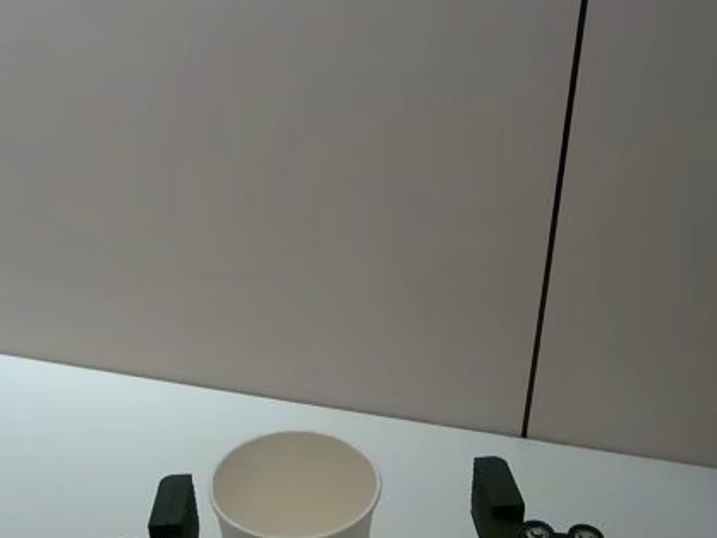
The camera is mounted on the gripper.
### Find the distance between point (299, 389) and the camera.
61.5 cm

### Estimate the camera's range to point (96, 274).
62.3 cm

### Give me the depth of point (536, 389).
55.6 cm

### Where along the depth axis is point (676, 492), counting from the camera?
51.7 cm

